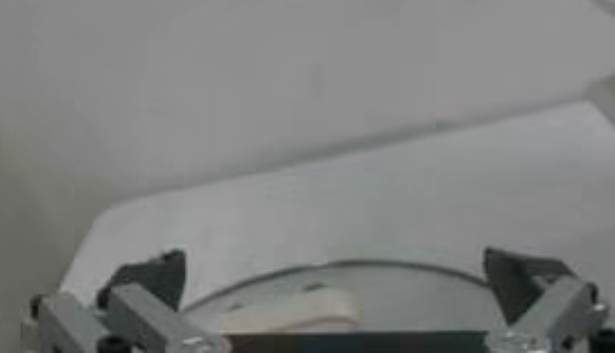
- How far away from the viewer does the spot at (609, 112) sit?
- 33.1 cm
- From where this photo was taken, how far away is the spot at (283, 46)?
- 64.4 cm
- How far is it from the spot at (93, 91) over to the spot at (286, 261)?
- 25.3 cm
